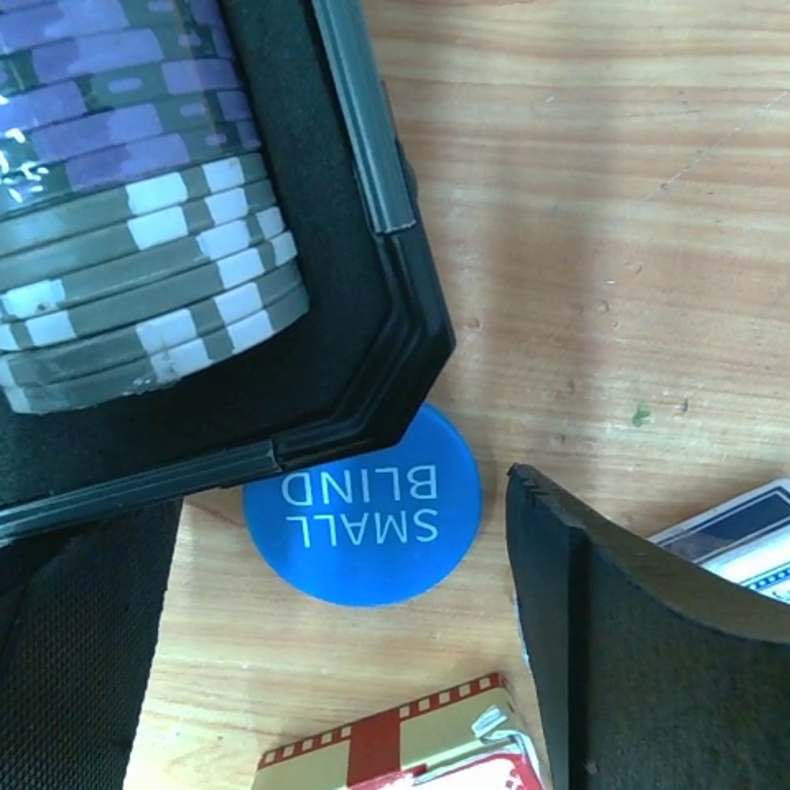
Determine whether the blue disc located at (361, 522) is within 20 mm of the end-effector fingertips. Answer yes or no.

Yes

